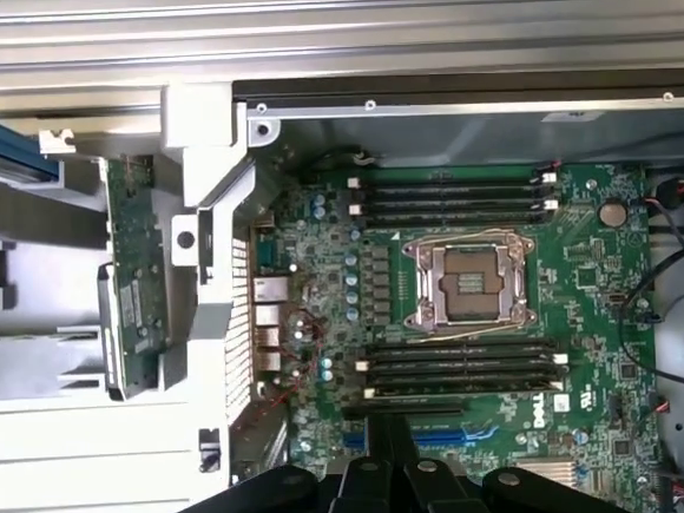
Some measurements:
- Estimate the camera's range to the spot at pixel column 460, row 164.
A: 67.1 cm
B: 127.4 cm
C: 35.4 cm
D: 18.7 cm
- C
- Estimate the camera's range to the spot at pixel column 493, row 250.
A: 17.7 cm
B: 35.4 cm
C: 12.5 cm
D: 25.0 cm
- B
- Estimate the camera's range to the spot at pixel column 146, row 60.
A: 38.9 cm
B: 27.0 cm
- A
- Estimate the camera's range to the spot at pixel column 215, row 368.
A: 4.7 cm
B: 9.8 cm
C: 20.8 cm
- C
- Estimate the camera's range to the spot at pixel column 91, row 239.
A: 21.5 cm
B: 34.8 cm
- B
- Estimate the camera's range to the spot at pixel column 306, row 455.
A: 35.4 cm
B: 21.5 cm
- A
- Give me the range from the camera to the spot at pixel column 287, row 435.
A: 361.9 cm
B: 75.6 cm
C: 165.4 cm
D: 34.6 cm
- D
